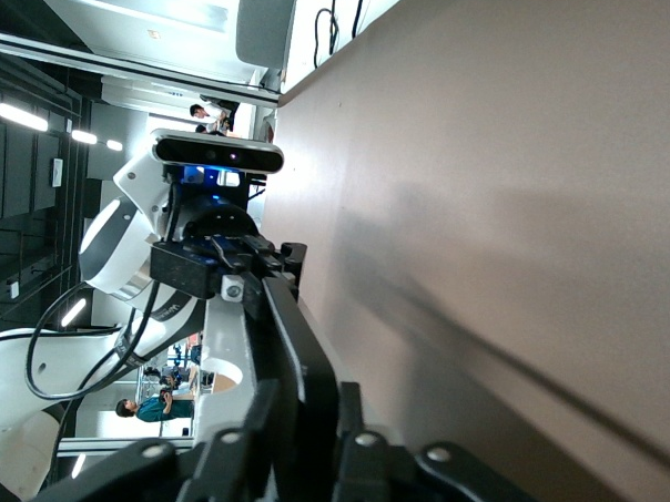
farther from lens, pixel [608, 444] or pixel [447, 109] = pixel [447, 109]
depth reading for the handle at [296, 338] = 15.8 cm
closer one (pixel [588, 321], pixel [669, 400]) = pixel [669, 400]
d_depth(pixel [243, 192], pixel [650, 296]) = 16.0 cm
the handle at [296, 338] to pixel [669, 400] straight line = 15.4 cm
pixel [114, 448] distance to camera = 133.2 cm
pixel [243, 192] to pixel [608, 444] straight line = 28.4 cm
